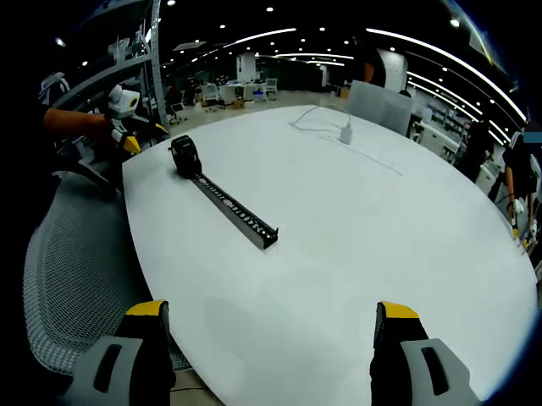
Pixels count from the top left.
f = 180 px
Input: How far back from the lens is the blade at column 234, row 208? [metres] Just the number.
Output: 0.267
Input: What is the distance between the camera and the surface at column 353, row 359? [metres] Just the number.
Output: 0.125
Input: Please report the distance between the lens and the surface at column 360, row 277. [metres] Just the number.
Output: 0.196
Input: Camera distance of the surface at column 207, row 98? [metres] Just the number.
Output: 3.336
